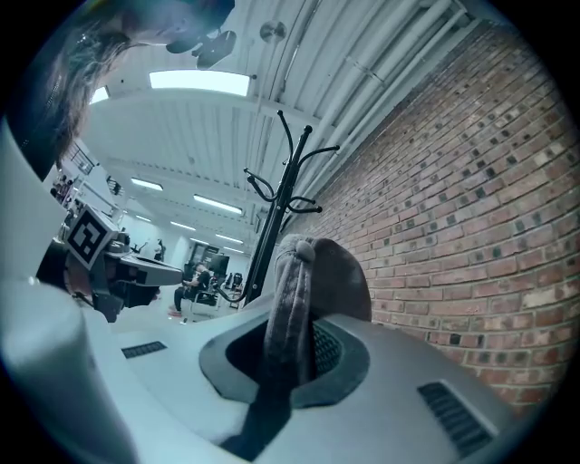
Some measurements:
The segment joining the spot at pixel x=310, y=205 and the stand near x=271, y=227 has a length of 1.93m.
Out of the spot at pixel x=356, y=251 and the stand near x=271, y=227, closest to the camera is the stand near x=271, y=227.
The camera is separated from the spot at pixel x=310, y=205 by 2.25m.
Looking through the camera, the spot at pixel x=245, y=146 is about 1.91m away.
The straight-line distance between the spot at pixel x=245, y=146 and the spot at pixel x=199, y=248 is 3.34m.
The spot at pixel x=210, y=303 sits 2.51m from the camera.
